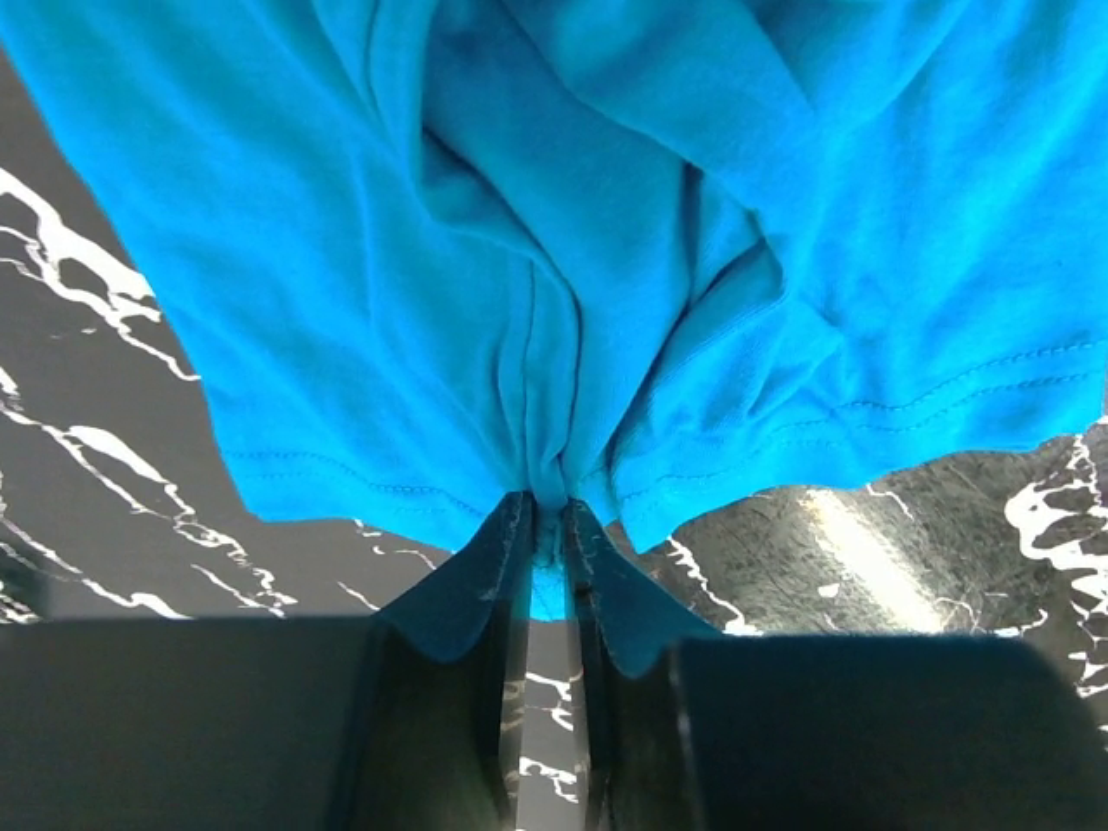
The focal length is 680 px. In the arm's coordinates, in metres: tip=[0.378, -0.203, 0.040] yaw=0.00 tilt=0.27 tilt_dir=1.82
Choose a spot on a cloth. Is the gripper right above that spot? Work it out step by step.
Cloth: at (660, 260)
Spot straight below the gripper: (547, 509)
Gap right in the picture ≈ 0.019 m
Gap up in the picture ≈ 0.054 m
Picture right, in the arm's axes = (cos(yaw), sin(yaw)) = (cos(0.00), sin(0.00)) = (1.000, 0.000)
Picture up, in the arm's axes = (-sin(yaw), cos(yaw)) = (0.000, 1.000)
Move = gap right × picture right + gap up × picture up = 0.019 × (1.000, 0.000) + 0.054 × (0.000, 1.000) = (0.019, 0.054) m
New position = tip + move = (0.378, -0.203) + (0.019, 0.054) = (0.397, -0.149) m
Length of the move = √(0.019² + 0.054²) = 0.057 m
Lined up (within 0.02 m)? 0.057 ≥ 0.02, so no
